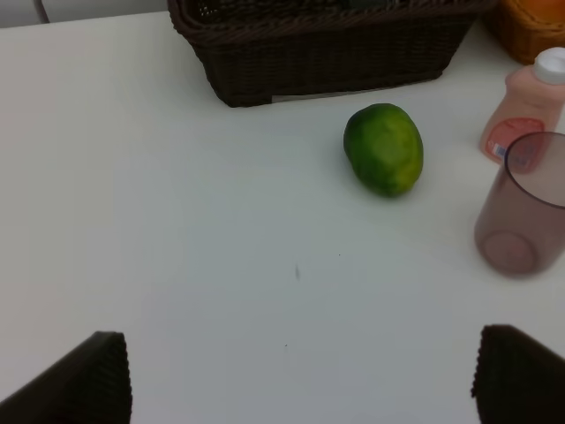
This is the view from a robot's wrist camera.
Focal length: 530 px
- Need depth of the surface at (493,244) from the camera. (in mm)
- 412 millimeters
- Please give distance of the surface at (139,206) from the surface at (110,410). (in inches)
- 14.2 inches
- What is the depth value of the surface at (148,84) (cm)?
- 55.3 centimeters
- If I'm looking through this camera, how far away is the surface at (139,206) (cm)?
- 45.7 centimeters
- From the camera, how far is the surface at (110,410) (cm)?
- 11.0 centimeters
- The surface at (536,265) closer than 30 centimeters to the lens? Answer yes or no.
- No
